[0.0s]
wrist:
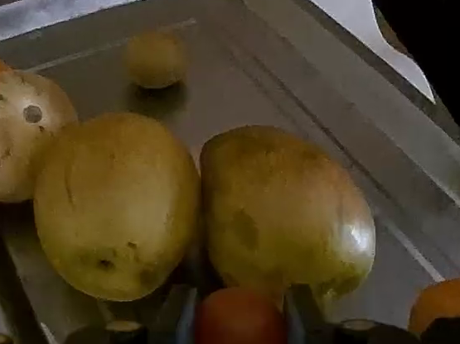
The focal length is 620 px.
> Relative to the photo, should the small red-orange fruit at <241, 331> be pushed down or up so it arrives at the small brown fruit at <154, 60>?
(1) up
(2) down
1
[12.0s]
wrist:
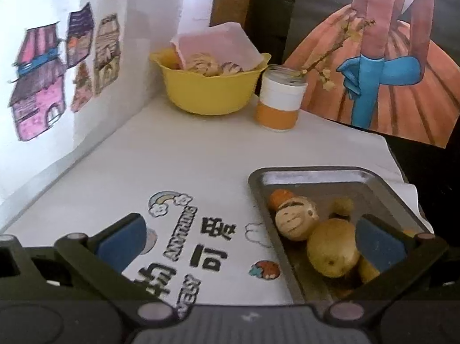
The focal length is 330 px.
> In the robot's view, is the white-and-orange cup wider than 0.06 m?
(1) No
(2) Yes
2
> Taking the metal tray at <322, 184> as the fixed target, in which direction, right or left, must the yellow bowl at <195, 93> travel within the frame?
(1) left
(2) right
2
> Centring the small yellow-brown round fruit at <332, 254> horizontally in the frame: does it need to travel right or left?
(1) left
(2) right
1
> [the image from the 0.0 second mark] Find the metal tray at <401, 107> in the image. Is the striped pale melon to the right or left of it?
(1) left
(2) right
1
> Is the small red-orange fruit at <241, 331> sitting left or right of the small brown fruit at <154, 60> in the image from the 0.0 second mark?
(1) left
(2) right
2
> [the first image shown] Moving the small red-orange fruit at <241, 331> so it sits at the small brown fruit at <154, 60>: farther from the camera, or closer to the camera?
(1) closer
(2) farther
2
